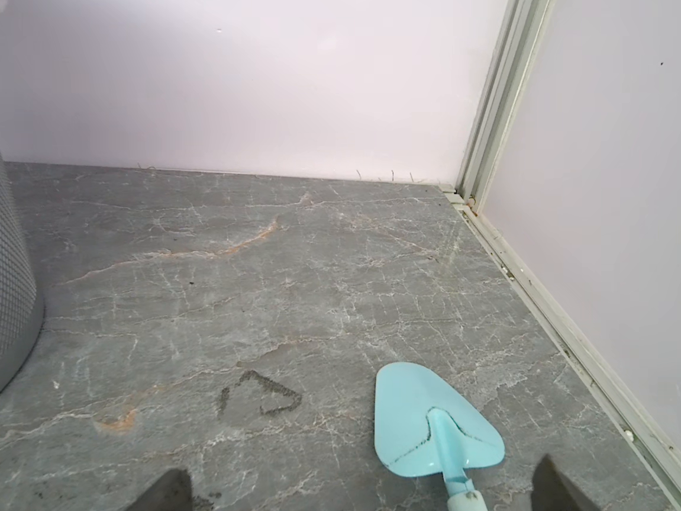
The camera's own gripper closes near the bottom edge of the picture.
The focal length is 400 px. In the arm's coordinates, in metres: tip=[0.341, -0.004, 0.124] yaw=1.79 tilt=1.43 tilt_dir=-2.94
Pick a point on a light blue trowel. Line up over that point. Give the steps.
Light blue trowel: pixel (432, 427)
Where the gripper would land: below the image
Error right in the image ≈ 0.052 m
Error up in the image ≈ 0.082 m
Image right, in the arm's axes = (cos(yaw), sin(yaw)) = (cos(1.79), sin(1.79)) = (-0.217, 0.976)
Image up, in the arm's axes = (-sin(yaw), cos(yaw)) = (-0.976, -0.217)
Move = error right × image right + error up × image up = 0.052 × (-0.217, 0.976) + 0.082 × (-0.976, -0.217) = (-0.091, 0.033) m
Target = tip + move = (0.341, -0.004) + (-0.091, 0.033) = (0.250, 0.029) m
Distance to move = √((-0.091)² + 0.033²) = 0.097 m
Lined up already (within 0.02 m)? 0.097 ≥ 0.02, so no
